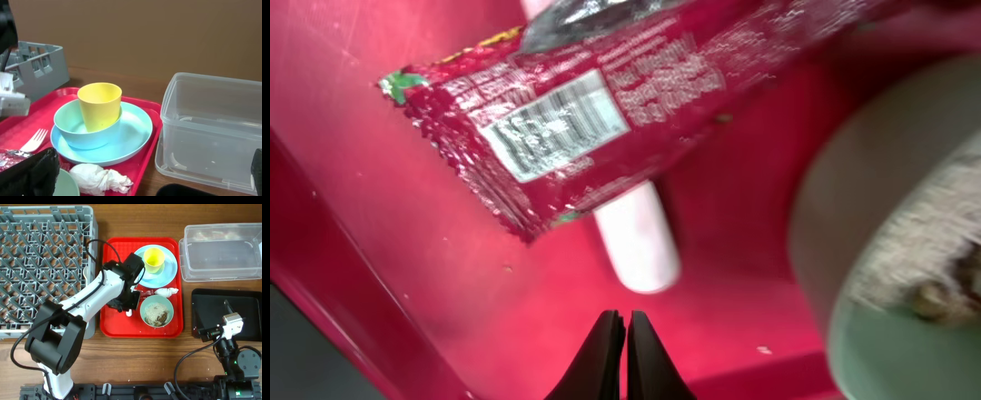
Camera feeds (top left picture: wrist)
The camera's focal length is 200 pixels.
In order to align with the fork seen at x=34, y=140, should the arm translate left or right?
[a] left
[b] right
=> [a]
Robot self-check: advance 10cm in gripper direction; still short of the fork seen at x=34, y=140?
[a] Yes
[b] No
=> [a]
